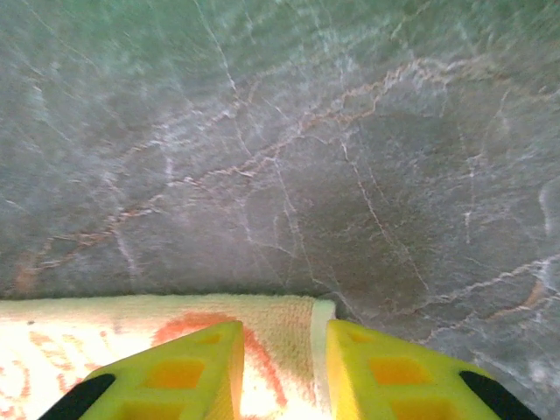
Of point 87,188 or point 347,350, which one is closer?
point 347,350

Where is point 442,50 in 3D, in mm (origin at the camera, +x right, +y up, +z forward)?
(40, 40, 87)

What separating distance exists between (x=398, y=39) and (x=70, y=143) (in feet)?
0.394

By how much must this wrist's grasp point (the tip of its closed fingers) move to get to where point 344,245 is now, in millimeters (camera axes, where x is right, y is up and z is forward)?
(18, 24, 11)

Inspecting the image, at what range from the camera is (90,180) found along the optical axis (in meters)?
0.130

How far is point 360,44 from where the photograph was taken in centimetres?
9.2

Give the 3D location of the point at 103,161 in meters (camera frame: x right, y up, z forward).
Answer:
(-0.067, 0.017, 0.126)

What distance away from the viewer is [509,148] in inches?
3.39

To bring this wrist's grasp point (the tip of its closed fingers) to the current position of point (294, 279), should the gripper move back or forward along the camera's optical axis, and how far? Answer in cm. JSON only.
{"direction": "forward", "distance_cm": 1.8}

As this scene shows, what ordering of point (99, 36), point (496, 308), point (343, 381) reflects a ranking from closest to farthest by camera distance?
point (343, 381) < point (496, 308) < point (99, 36)

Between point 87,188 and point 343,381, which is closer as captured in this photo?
point 343,381

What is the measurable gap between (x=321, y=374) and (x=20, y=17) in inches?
6.46

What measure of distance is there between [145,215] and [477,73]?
0.371ft

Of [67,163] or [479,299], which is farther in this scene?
[67,163]

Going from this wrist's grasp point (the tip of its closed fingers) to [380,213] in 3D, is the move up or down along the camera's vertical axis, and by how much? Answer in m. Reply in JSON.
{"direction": "up", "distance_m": 0.033}

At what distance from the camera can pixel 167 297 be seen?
0.417 feet

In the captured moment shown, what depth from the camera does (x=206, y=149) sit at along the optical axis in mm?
112

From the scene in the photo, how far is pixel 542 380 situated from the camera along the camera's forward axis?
3.72 inches

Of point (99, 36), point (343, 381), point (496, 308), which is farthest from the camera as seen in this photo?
point (99, 36)

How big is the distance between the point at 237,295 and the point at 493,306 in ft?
0.258

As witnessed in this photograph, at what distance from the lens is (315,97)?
98 millimetres

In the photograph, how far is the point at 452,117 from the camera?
3.49 inches

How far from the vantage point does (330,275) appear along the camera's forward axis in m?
0.108

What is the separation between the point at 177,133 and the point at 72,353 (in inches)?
4.01

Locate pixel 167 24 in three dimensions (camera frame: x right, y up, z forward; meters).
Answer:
(-0.037, 0.058, 0.108)

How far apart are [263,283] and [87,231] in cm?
7.6

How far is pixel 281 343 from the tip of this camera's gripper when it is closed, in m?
0.018
